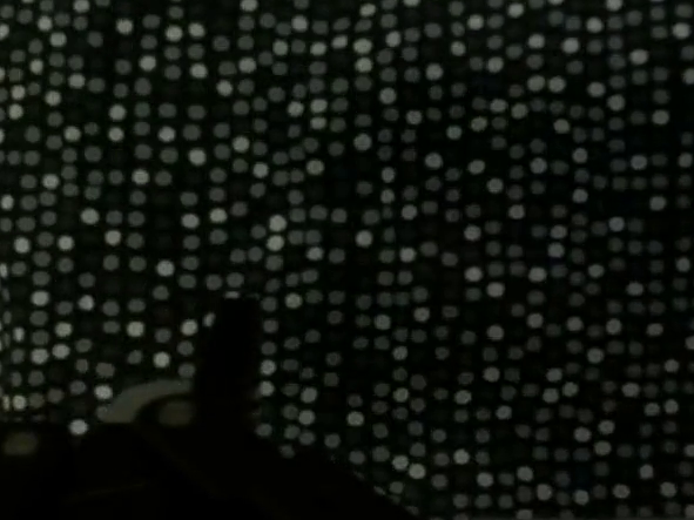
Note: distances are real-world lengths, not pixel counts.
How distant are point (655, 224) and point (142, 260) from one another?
0.155m

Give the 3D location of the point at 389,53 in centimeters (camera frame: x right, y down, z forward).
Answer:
(1.3, -6.4, 26.5)

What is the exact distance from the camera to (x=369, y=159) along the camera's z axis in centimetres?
26.4

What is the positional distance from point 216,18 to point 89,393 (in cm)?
12.3

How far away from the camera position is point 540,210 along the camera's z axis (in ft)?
0.861

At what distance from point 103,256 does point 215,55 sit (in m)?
0.071

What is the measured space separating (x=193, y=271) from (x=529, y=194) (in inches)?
4.12

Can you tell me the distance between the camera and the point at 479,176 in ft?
0.865

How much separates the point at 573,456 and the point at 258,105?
0.143m

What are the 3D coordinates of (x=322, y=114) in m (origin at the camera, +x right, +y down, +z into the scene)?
(-0.008, -0.045, 0.265)

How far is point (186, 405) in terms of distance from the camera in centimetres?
11.7

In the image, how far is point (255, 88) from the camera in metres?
0.266

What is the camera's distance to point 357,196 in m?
0.264

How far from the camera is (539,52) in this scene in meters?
0.262

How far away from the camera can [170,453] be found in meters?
0.108

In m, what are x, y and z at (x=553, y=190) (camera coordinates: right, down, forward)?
(0.063, -0.021, 0.262)

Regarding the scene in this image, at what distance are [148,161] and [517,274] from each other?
0.118 metres

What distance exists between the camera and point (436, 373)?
26.3 cm
